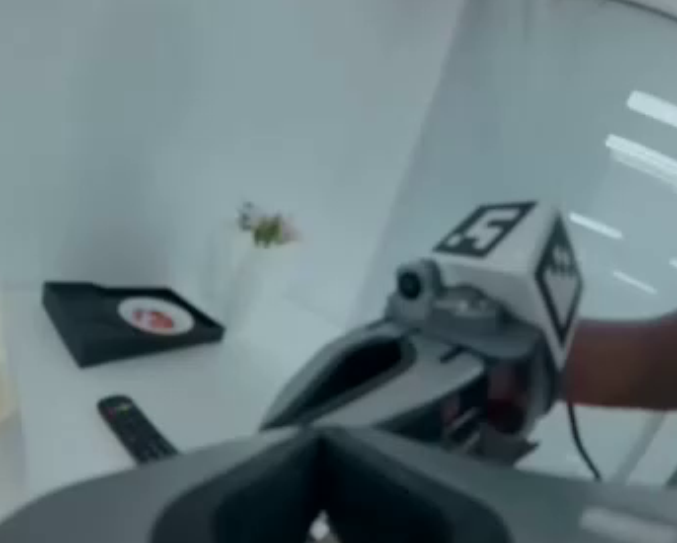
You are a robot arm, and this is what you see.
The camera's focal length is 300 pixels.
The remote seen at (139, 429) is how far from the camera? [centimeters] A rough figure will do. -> 27 centimeters.
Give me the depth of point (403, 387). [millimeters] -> 119 millimeters.
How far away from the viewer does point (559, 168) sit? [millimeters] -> 814 millimeters.
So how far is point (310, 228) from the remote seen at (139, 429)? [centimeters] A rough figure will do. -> 94 centimeters.
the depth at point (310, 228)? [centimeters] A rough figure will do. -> 113 centimeters.
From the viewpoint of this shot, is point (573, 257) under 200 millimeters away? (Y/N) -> Y.
